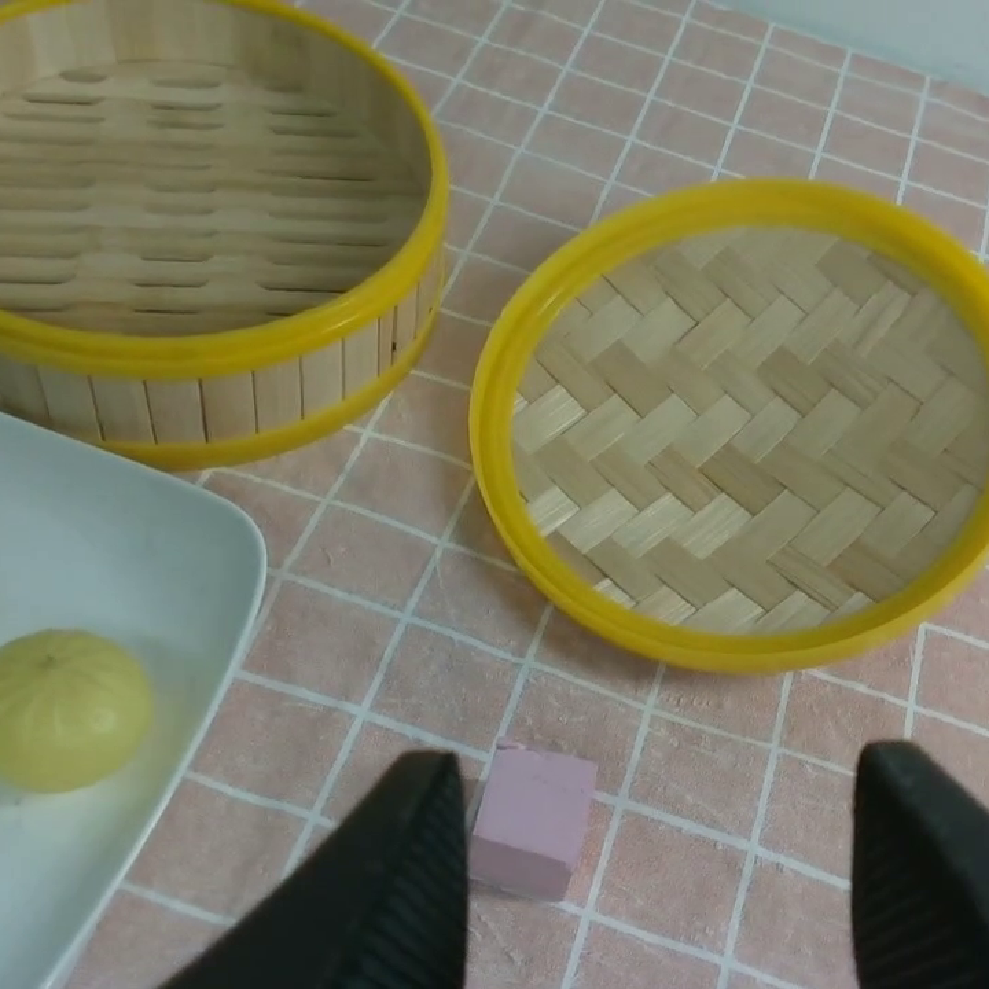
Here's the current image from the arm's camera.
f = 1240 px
Tell me the width of the small pink cube in the real world. Report lengths in cm. Round it. -> 3 centimeters
Taking depth into account, what's the distance between the shallow yellow-rimmed tray at pixel (753, 407) and the small pink cube at pixel (528, 835) in cm? Round it. -> 22 centimeters
